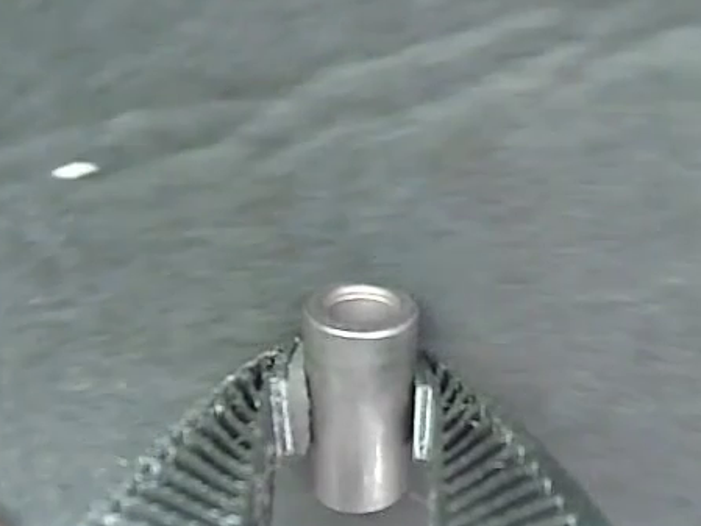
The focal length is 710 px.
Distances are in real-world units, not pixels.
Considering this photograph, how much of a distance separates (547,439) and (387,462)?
0.111ft

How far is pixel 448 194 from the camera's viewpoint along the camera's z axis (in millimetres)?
114

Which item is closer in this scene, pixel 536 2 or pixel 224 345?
pixel 536 2

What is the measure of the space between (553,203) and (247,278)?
0.174ft

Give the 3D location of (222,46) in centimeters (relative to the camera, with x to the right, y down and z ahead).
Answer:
(-1.9, -3.2, 10.6)

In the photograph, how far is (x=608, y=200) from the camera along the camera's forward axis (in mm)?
112

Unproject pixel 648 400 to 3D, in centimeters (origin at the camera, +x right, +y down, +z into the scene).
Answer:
(5.4, 2.5, 12.9)

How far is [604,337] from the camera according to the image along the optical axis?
12.4 cm

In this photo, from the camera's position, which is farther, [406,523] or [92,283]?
[406,523]

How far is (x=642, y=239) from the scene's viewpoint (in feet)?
0.377

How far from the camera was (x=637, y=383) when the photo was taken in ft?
0.418

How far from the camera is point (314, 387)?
0.380 ft

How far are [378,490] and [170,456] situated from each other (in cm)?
3.9

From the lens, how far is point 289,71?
0.350ft

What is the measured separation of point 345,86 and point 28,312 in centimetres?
7.0

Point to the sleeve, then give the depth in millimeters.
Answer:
(359,394), 112 millimeters

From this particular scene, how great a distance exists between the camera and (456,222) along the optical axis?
116mm

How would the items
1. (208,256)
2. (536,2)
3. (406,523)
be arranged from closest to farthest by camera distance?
(536,2), (208,256), (406,523)
